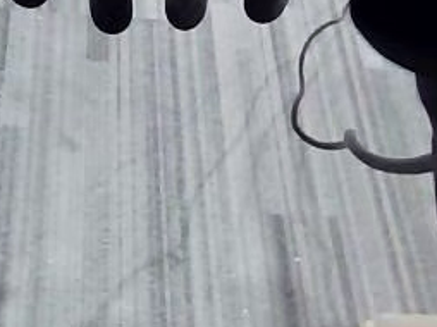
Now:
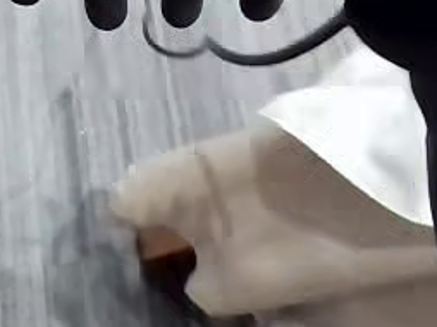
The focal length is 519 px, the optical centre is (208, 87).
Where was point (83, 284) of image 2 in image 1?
out of view
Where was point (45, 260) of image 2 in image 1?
out of view
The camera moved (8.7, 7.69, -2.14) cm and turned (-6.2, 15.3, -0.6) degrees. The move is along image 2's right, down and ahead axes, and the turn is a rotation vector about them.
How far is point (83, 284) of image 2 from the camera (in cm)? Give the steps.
In image 1: out of view, so can't triangulate
Estimated depth ≈ 57.2 cm
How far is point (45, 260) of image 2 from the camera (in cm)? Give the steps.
In image 1: out of view, so can't triangulate
Estimated depth ≈ 56.7 cm
